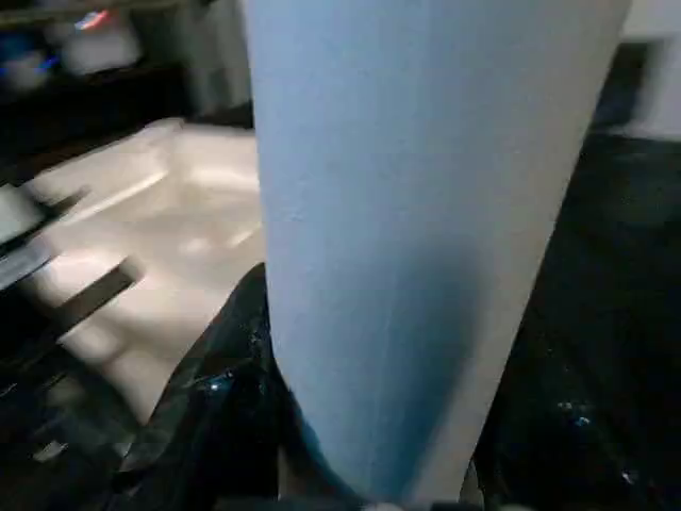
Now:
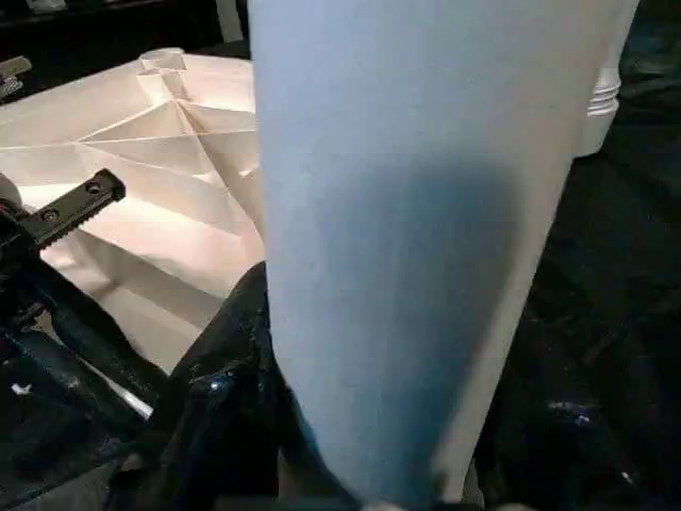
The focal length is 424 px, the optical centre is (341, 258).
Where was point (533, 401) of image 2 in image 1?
on the gripper
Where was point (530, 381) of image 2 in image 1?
on the gripper
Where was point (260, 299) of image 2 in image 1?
on the gripper
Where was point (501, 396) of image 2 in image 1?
on the gripper
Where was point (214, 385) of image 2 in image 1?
on the gripper
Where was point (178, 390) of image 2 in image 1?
on the gripper
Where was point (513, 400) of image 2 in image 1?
on the gripper
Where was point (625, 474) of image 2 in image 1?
on the gripper
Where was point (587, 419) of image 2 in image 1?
on the gripper
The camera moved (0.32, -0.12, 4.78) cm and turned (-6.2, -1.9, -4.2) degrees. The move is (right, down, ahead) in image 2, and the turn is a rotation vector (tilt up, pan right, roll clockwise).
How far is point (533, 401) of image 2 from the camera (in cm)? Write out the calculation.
Match in image 1: it moves with the camera, so can't triangulate
Depth by eye ≈ 6.4 cm
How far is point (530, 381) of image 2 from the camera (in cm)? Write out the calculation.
Match in image 1: it moves with the camera, so can't triangulate
Depth by eye ≈ 6.6 cm
